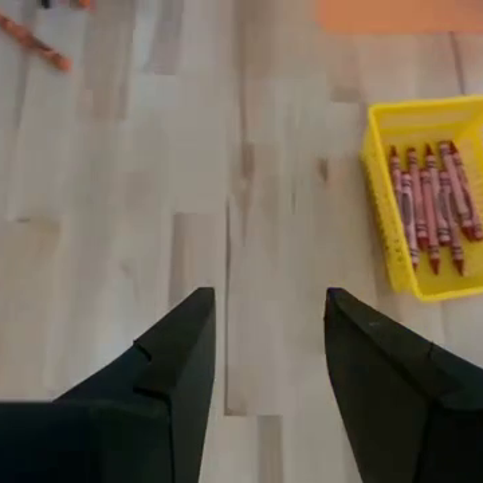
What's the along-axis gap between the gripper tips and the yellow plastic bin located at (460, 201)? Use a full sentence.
For the fingertips to be even with the yellow plastic bin located at (460, 201), the arm must advance 26.0 cm.

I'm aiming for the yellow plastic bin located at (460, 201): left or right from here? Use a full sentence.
Compared with the jaws, the yellow plastic bin located at (460, 201) is off to the right.

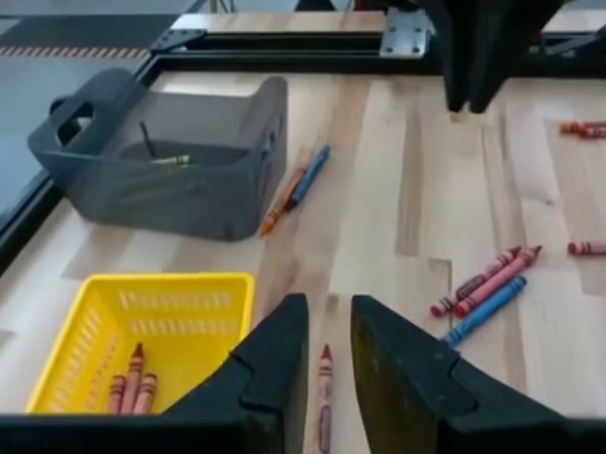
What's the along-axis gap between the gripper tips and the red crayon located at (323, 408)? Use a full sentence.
For the fingertips to be even with the red crayon located at (323, 408), the arm must advance 14.1 cm.

